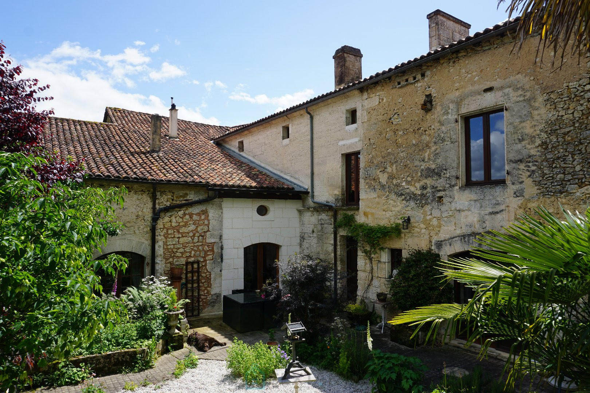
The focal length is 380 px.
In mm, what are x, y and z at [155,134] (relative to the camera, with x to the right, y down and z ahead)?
(-4470, -1999, 12055)

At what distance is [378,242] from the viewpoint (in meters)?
9.50

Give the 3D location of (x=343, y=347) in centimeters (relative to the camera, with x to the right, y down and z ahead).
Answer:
(86, 267, 665)

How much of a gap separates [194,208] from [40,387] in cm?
563

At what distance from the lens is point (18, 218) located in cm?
285

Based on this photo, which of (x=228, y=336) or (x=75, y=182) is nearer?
(x=75, y=182)

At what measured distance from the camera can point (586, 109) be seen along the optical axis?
6.18 m

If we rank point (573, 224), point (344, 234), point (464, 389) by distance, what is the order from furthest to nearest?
point (344, 234) → point (464, 389) → point (573, 224)

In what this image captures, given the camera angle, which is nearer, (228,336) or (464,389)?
(464,389)

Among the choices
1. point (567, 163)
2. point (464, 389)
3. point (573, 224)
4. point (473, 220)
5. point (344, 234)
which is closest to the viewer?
point (573, 224)

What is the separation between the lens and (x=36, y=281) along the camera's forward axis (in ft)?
9.45

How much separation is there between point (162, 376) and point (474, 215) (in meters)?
6.49

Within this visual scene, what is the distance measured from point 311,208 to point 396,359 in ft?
22.1

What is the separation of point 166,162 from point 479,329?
33.2 feet

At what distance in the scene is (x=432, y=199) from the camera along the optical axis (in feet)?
27.5

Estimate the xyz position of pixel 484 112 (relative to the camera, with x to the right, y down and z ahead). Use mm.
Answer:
(3840, -1711, 7645)

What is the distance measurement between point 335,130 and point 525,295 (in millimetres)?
8595

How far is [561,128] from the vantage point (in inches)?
254

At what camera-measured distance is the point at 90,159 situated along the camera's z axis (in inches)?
389

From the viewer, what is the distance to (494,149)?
7.48 m

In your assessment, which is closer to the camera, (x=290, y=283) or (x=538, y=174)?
(x=538, y=174)

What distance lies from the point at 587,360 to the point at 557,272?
71 centimetres

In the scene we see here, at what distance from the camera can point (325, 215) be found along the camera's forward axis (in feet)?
37.3
